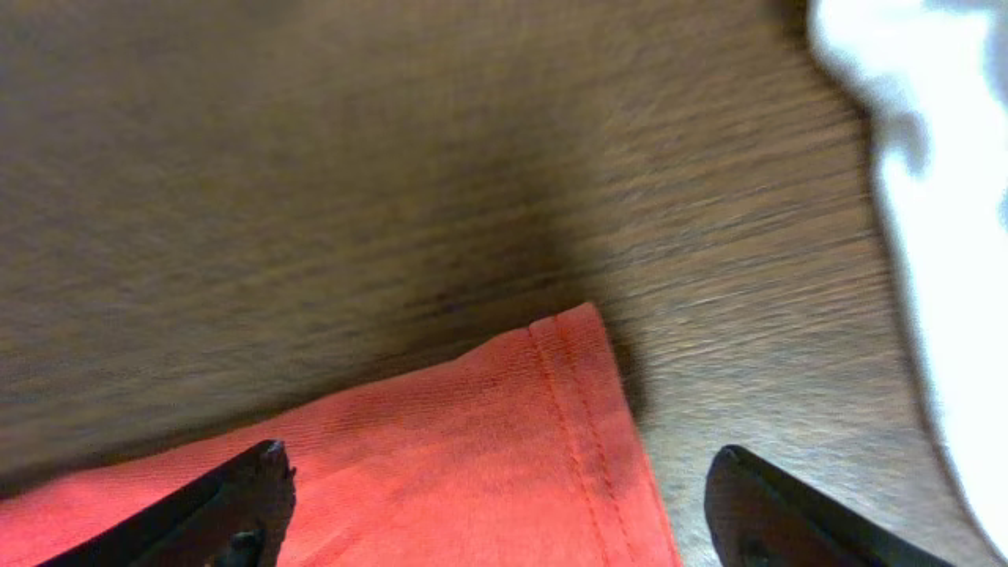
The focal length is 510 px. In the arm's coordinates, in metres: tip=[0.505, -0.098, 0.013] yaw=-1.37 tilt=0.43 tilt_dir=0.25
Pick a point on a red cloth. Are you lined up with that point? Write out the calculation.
Red cloth: at (470, 462)
Spot straight below the gripper: (500, 436)
Error right in the image ≈ -0.007 m
Error up in the image ≈ -0.006 m
Image right, in the arm's axes = (cos(yaw), sin(yaw)) = (cos(-1.37), sin(-1.37)) = (0.199, -0.980)
Image up, in the arm's axes = (-sin(yaw), cos(yaw)) = (0.980, 0.199)
Move = error right × image right + error up × image up = -0.007 × (0.199, -0.980) + (-0.006) × (0.980, 0.199) = (-0.007, 0.006) m
Target = tip + move = (0.505, -0.098) + (-0.007, 0.006) = (0.498, -0.092) m
Distance to move = √((-0.007)² + 0.006²) = 0.009 m
Lined up (within 0.02 m)? 0.009 < 0.02, so yes
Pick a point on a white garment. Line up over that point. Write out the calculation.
White garment: at (915, 52)
Spot straight below the gripper: (500, 436)
Error right in the image ≈ 0.087 m
Error up in the image ≈ 0.084 m
Image right, in the arm's axes = (cos(yaw), sin(yaw)) = (cos(-1.37), sin(-1.37)) = (0.199, -0.980)
Image up, in the arm's axes = (-sin(yaw), cos(yaw)) = (0.980, 0.199)
Move = error right × image right + error up × image up = 0.087 × (0.199, -0.980) + 0.084 × (0.980, 0.199) = (0.100, -0.069) m
Target = tip + move = (0.505, -0.098) + (0.100, -0.069) = (0.605, -0.167) m
Distance to move = √(0.100² + (-0.069)²) = 0.121 m
Lined up already (within 0.02 m)? 0.121 ≥ 0.02, so no
